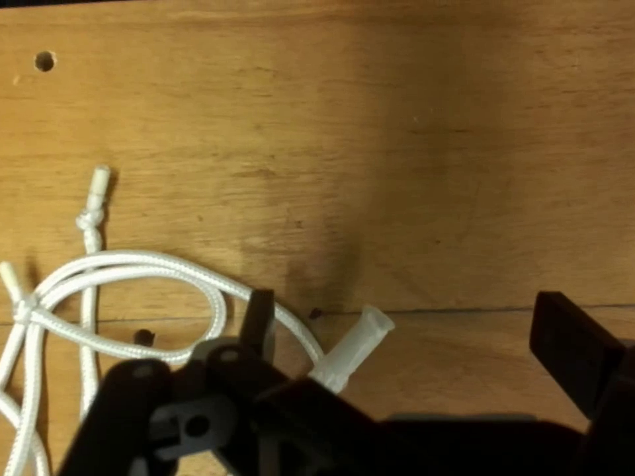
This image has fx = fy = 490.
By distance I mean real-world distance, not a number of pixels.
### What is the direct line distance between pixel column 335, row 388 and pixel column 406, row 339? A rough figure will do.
About 0.04 meters, straight-line.

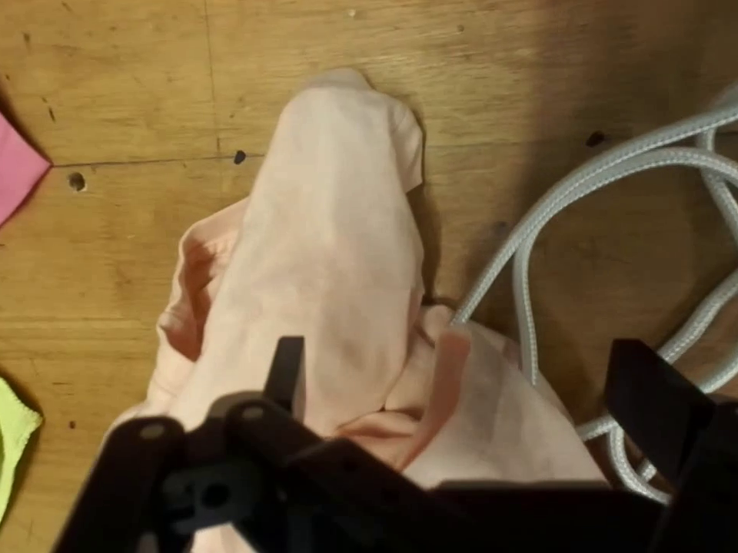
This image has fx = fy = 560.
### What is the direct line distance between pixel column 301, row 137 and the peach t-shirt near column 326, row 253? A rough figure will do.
About 0.04 meters, straight-line.

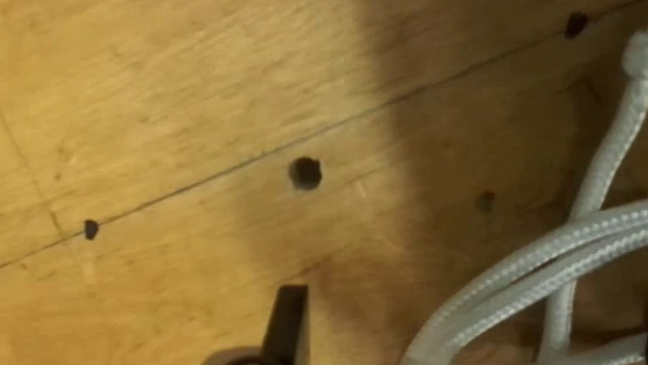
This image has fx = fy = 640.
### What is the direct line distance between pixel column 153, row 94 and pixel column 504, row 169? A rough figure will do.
About 0.10 meters, straight-line.

